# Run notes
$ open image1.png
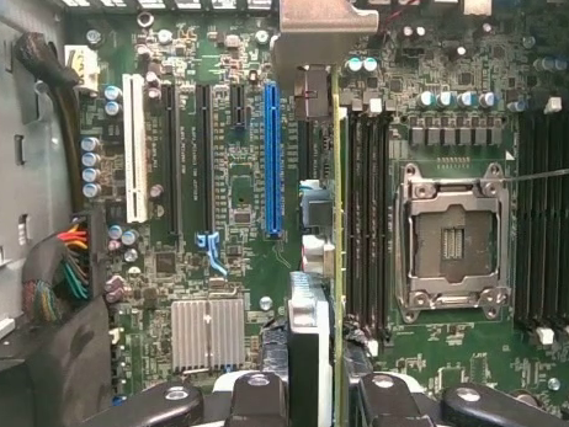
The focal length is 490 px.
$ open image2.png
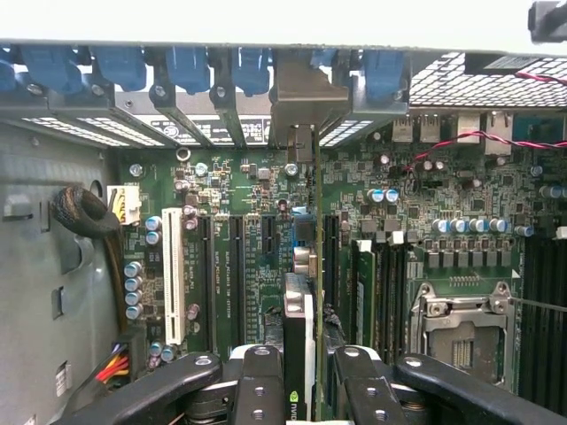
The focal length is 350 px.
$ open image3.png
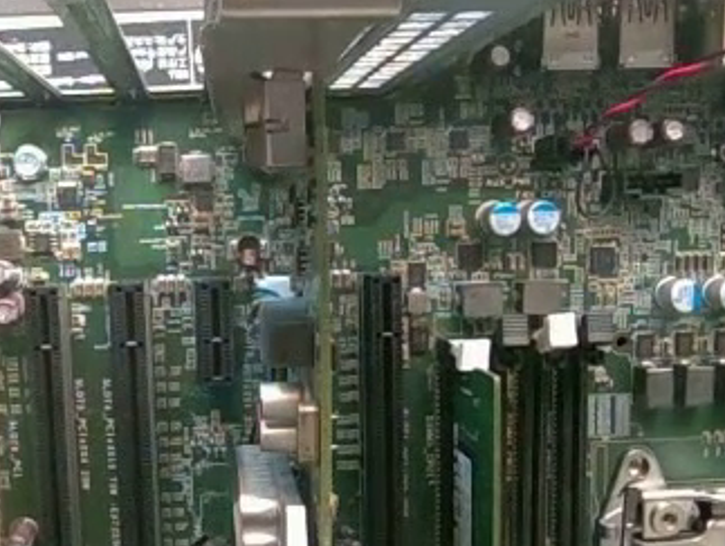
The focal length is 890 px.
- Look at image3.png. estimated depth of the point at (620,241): 23.4 cm
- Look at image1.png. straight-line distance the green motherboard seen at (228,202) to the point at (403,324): 13.8 cm
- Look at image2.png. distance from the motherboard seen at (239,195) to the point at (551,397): 26.6 cm
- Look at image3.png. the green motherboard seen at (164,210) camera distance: 21.4 cm
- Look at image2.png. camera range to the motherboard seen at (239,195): 23.0 cm
